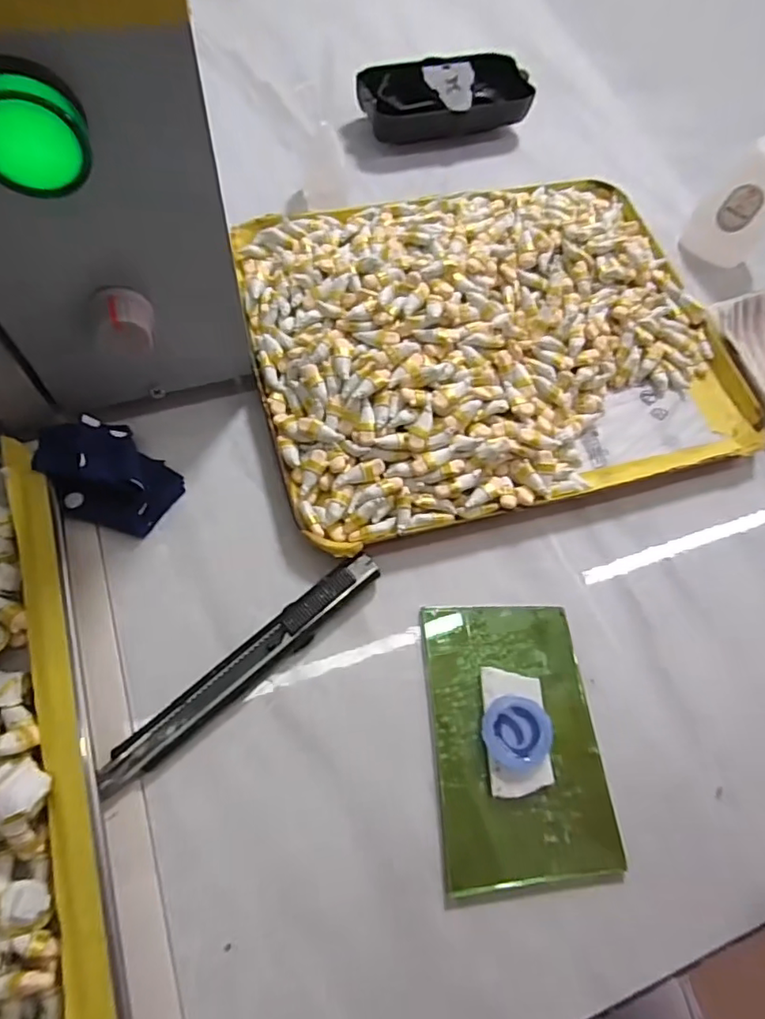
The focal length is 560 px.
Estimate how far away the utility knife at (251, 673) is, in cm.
22.7
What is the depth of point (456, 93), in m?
0.35
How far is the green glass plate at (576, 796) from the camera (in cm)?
22.5
